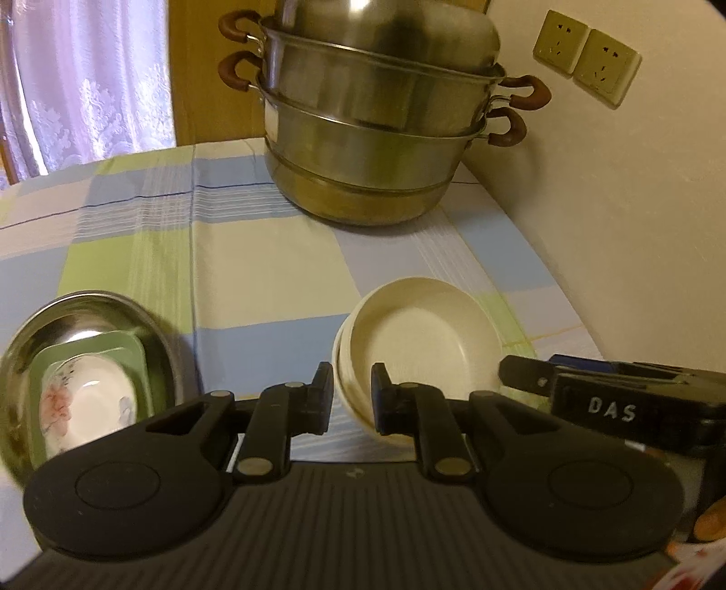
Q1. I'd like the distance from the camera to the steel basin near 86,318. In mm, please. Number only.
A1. 244

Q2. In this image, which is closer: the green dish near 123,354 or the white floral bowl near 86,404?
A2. white floral bowl

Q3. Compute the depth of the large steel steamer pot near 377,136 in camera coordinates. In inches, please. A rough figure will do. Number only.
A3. 12

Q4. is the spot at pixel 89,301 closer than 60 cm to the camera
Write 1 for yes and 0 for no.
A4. 1

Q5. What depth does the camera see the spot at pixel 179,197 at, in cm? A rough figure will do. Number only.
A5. 40

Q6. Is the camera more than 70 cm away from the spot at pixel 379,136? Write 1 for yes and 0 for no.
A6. 0

